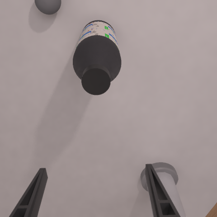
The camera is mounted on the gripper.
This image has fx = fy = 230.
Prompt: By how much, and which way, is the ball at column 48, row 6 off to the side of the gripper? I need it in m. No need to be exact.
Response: 0.08 metres to the left to line up with the ball at column 48, row 6.

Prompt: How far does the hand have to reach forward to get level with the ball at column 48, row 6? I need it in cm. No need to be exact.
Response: 27 centimetres along the approach axis.

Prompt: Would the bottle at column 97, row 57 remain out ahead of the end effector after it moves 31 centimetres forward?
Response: no

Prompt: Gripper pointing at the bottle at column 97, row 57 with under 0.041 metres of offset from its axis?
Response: yes

